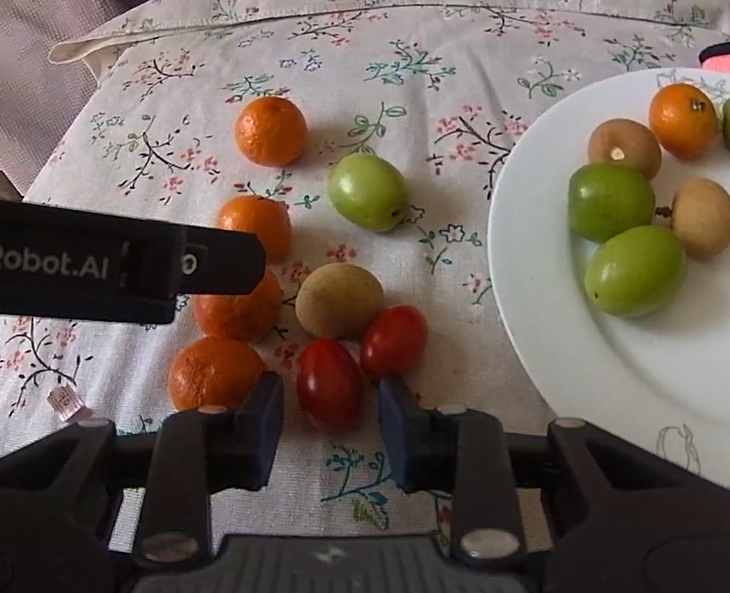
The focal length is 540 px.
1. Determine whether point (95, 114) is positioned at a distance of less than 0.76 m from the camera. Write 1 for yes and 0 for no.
1
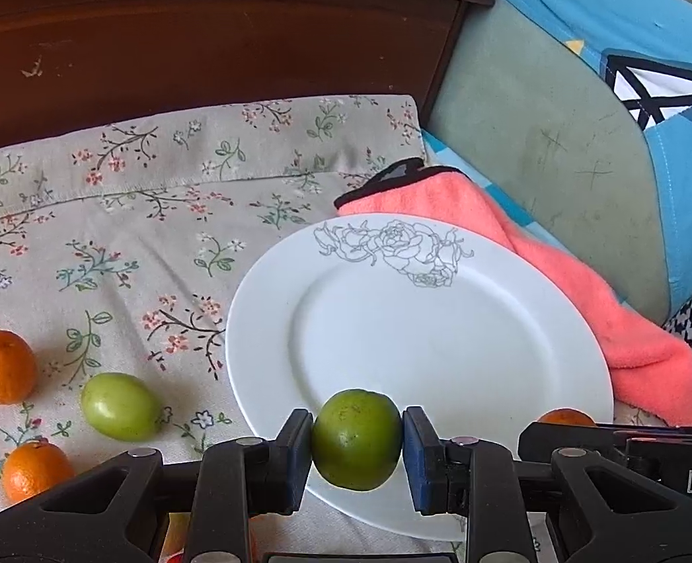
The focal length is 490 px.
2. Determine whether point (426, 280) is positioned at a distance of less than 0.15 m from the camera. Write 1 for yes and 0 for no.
0
